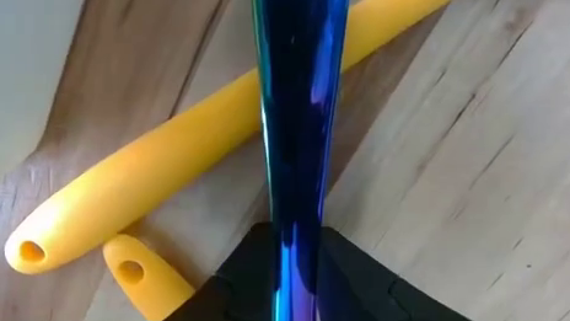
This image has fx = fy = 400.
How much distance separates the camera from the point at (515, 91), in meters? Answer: ~0.081 meters.
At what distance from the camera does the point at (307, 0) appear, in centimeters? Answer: ~7.0 centimeters.
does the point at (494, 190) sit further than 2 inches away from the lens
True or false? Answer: True.
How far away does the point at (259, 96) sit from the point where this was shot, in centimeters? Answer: ~7.6 centimeters.
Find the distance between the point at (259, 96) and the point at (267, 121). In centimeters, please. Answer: ~0.5 centimeters.
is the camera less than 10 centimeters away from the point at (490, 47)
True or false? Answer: True.
